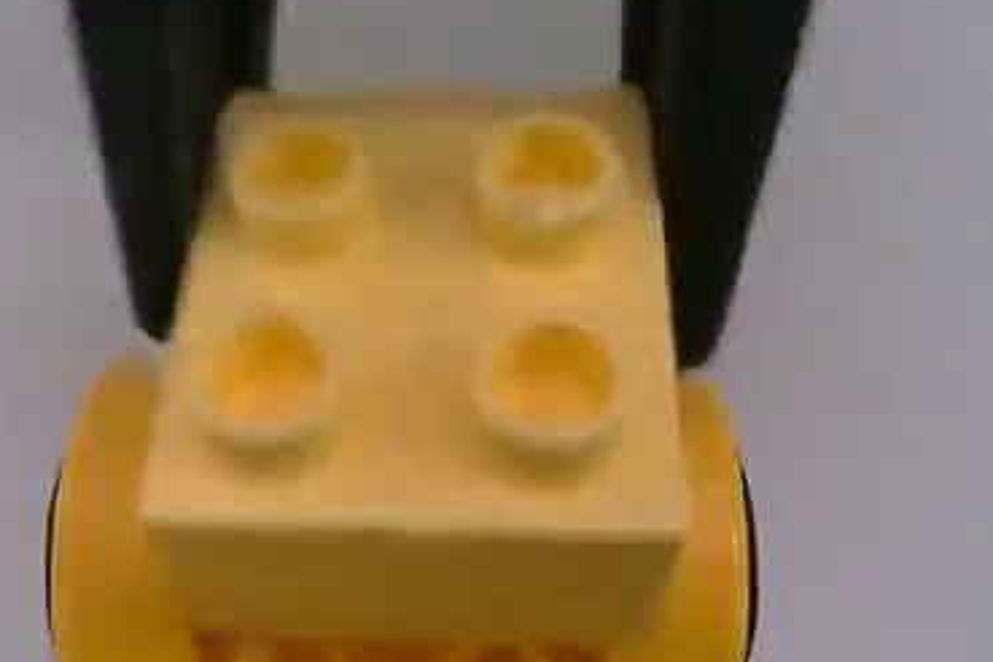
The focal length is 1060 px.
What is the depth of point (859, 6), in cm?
16.3
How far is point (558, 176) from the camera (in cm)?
7.6
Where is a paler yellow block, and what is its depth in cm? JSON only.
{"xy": [415, 345], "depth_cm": 6.9}
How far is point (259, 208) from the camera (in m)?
0.075
